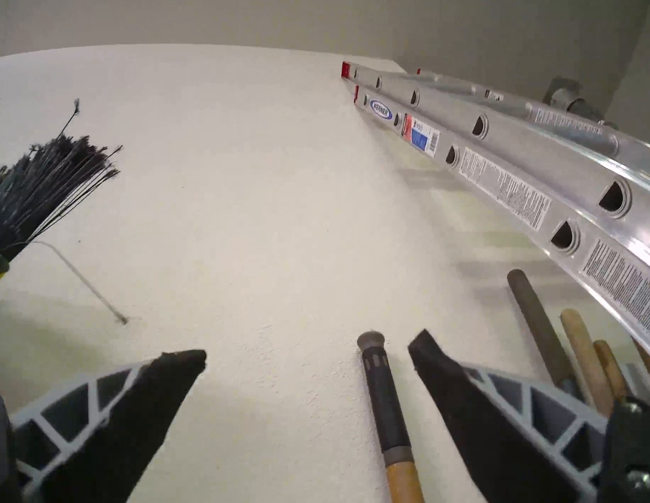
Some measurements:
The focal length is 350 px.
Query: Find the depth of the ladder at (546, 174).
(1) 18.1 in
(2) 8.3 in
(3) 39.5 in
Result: (1)
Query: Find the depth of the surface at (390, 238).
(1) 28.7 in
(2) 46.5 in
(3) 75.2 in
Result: (1)
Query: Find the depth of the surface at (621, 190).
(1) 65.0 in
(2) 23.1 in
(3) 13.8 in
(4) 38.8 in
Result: (3)
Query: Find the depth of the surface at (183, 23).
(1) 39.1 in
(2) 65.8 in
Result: (2)
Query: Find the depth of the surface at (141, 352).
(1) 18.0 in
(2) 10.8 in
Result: (1)
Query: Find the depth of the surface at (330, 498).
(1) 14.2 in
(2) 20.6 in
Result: (1)
